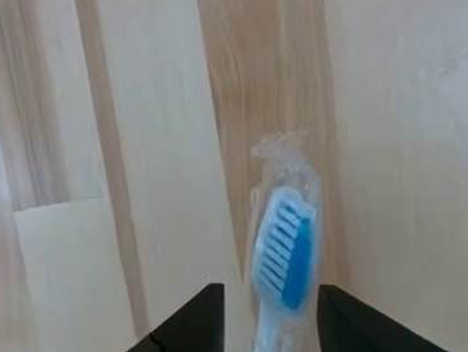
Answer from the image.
> Compute the lateral displacement of the blue-bristled toothbrush from the center of the fingertips. Report lengths in cm.
Right by 0.6 cm
> would 5 cm of forward travel leave the gripper short of the blue-bristled toothbrush
[A] Yes [B] No
B
> Along the gripper frame's vertical axis, how far is the blue-bristled toothbrush from where the gripper points? Report lengths in cm.
Up by 0.2 cm
